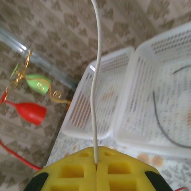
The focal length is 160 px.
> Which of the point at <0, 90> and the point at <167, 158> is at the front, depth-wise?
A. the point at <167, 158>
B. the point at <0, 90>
A
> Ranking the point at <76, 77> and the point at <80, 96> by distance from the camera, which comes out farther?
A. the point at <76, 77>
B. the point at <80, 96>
A
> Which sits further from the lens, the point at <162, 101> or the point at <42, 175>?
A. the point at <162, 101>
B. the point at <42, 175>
A
